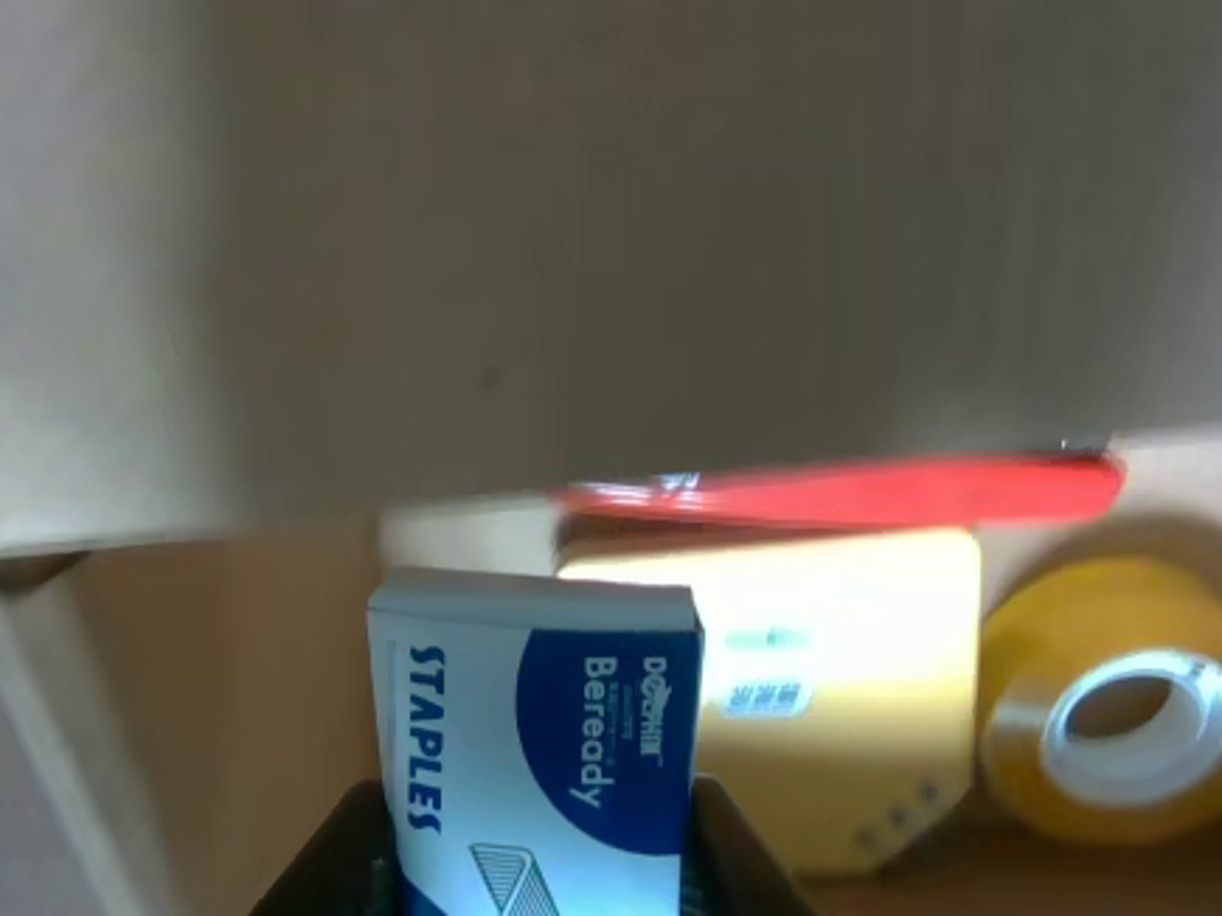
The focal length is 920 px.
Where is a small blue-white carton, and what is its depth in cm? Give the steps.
Pixel: (532, 670)
Edge pixels: (386, 790), (686, 790)
Apparent size = 686 − 386 = 300 px
True size ≈ 2.6 cm
Depth = focal length × true size / apparent size = 920 × 2.6 / 300 = 8.0 cm
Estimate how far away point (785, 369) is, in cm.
7.1
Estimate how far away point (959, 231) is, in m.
0.066
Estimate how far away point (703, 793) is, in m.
0.086
